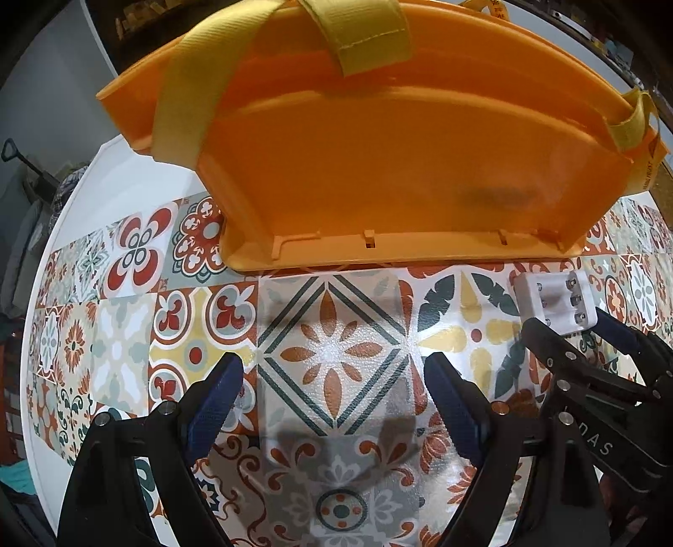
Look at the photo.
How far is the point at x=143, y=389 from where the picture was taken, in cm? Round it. It's about 14 centimeters away.
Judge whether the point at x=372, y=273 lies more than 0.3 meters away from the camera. No
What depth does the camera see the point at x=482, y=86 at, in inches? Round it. I'd estimate 2 inches.
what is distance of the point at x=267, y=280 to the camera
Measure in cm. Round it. Close to 17 centimeters.
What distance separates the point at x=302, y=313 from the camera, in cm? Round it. Somewhere near 16 centimeters.
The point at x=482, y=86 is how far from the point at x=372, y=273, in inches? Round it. Somewhere around 5 inches.
